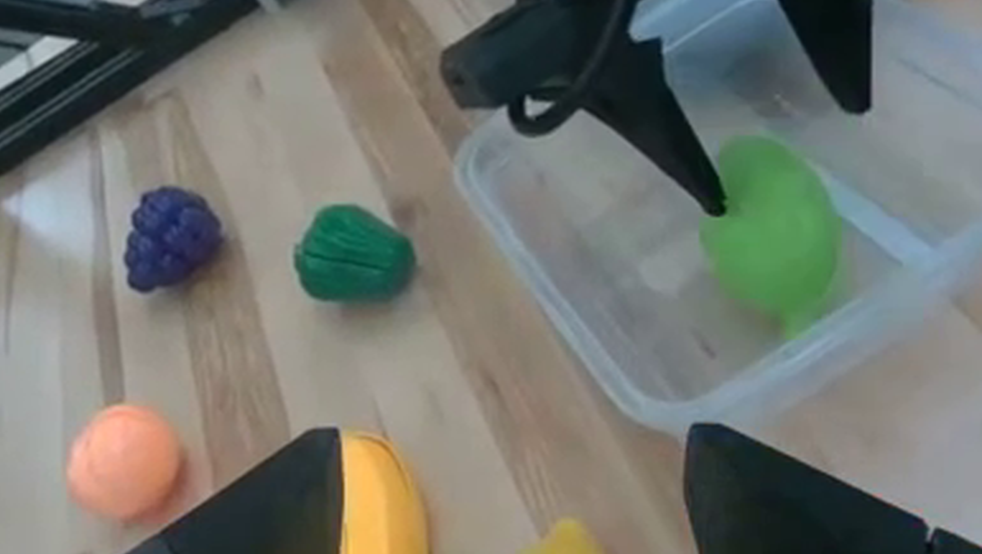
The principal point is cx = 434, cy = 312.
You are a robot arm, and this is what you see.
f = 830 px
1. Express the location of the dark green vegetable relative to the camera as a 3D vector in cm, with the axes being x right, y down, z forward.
(-4.0, -2.9, 39.7)
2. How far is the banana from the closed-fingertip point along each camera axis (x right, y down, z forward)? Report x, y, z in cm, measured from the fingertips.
(-3.3, 7.0, 20.1)
